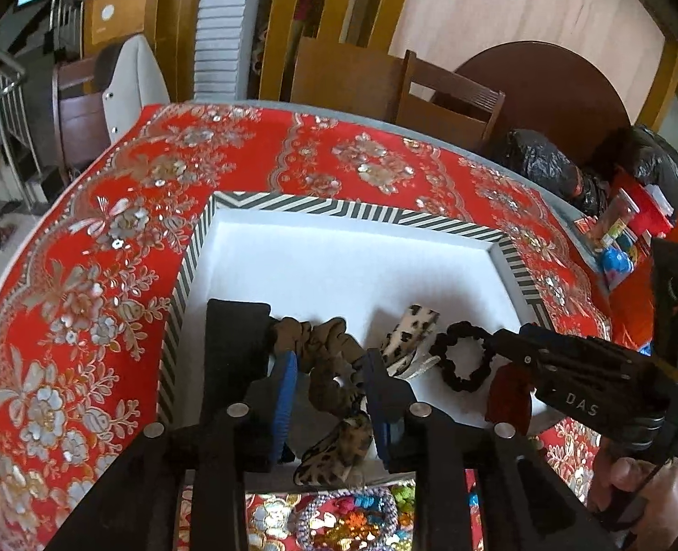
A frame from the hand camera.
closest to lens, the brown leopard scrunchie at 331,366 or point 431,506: point 431,506
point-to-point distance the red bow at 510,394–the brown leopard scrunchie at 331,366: 14 centimetres
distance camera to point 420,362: 21 centimetres
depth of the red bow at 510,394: 17 centimetres
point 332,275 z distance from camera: 24 centimetres
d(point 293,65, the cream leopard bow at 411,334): 106 centimetres
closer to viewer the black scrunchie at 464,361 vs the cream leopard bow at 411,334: the cream leopard bow
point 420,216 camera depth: 28 centimetres
